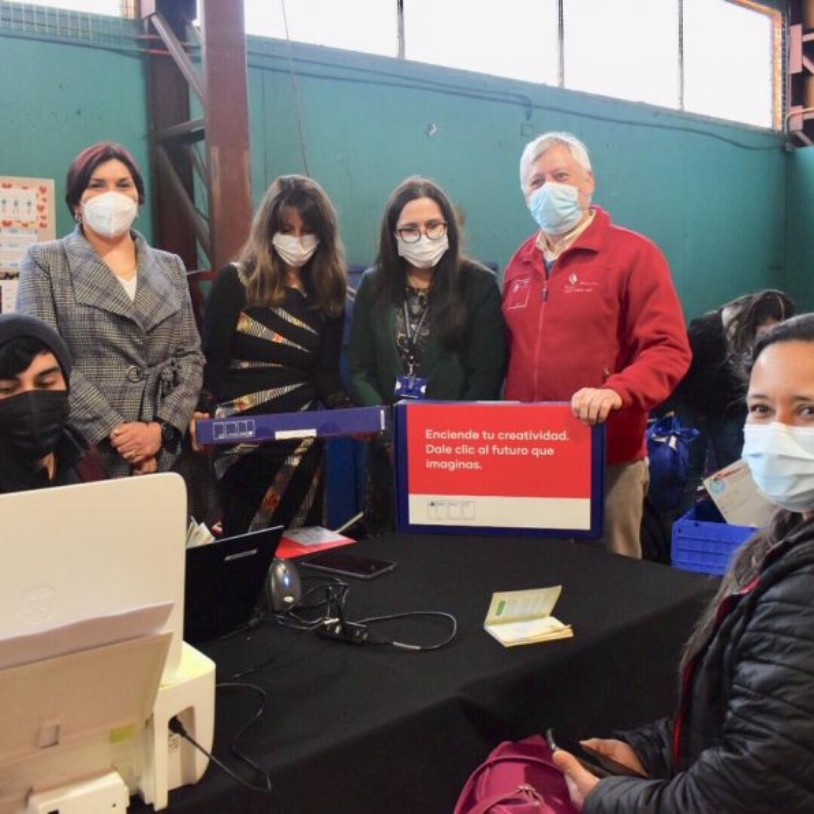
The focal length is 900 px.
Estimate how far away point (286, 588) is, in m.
1.52
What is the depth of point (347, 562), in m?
1.82
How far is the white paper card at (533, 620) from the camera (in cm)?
147.6
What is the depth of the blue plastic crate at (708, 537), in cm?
311.7
